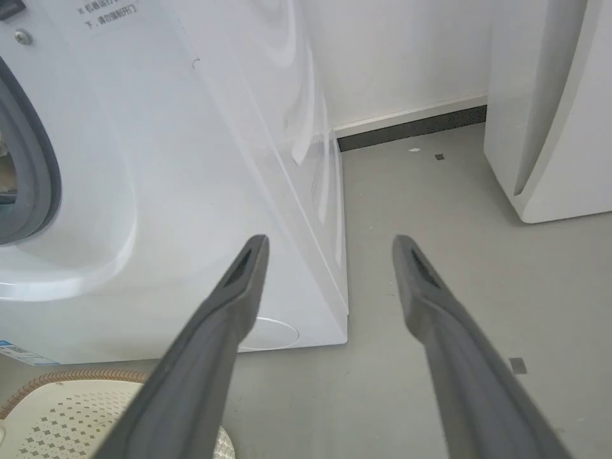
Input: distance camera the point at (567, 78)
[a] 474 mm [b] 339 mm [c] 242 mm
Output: b
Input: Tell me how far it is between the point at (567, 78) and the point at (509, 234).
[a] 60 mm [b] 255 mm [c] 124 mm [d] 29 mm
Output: b
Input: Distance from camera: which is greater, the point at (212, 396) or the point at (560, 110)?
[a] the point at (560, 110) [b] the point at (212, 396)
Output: a
